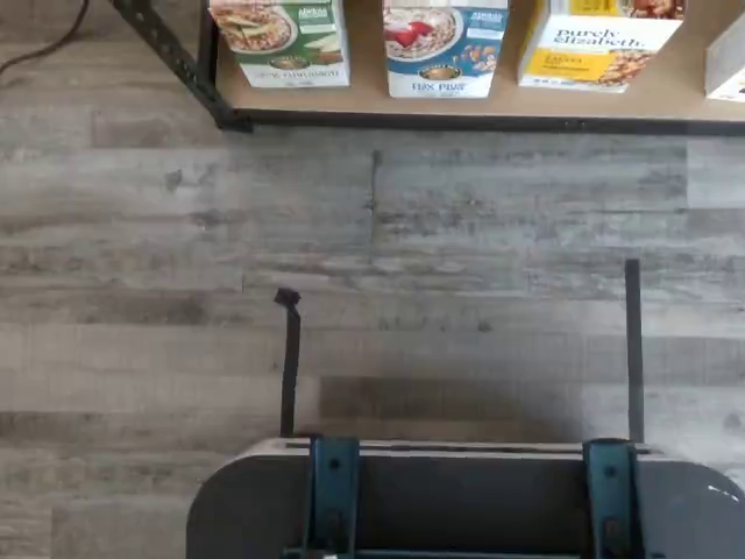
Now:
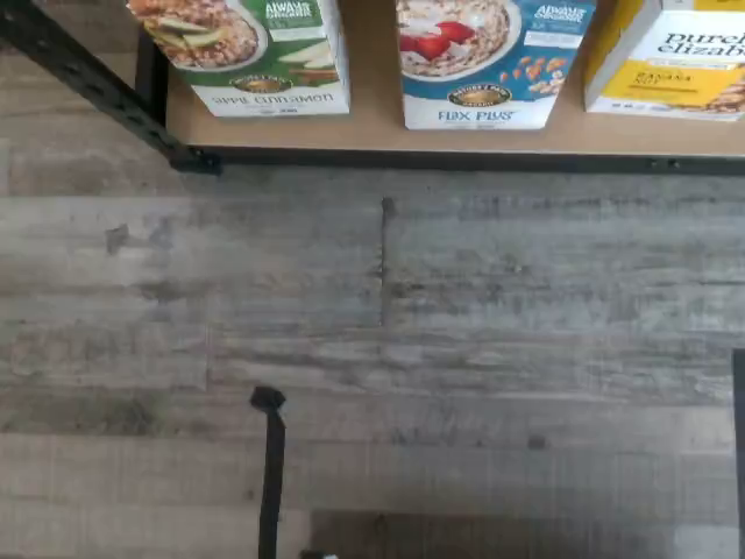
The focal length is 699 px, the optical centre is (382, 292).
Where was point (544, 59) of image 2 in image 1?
[481, 47]
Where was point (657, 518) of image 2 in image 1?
[569, 380]
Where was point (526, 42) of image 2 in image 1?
[468, 35]
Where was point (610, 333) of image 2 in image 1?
[537, 248]
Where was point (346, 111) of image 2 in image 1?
[347, 84]
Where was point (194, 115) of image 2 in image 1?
[237, 86]
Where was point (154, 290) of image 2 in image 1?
[202, 218]
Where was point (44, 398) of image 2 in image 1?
[121, 298]
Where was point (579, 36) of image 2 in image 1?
[501, 32]
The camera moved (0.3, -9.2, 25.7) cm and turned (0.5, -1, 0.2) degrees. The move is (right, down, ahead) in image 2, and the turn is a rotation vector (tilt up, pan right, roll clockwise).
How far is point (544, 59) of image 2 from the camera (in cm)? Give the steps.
In image 1: (481, 47)
Lens distortion: small
With the camera's turn undone = (481, 47) rotated by (-0.5, 1, -0.2) degrees = (492, 53)
Parallax in x = 492 - 544 = -52 px
Pixels from centre = 492 - 382 = 110 px
Depth = (focal length * move right - pixels from centre * move ahead) / parallax = (699 * 0.3 - 110 * 25.7) / (-52) = (209.7 - 2827) / (-52) = -2617.3 / (-52) = 50.3 cm
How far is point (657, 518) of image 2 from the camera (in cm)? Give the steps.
In image 1: (569, 380)
Lens distortion: small
With the camera's turn undone = (569, 380) rotated by (-0.5, 1, -0.2) degrees = (583, 386)
Parallax in y = 386 - 518 = -132 px
Pixels from centre = 386 - 292 = 94 px
Depth = (focal length * move down - pixels from centre * move ahead) / parallax = (699 * (-9.2) - 94 * 25.7) / (-132) = (-6430.8 - 2415.8) / (-132) = -8846.6 / (-132) = 67.0 cm
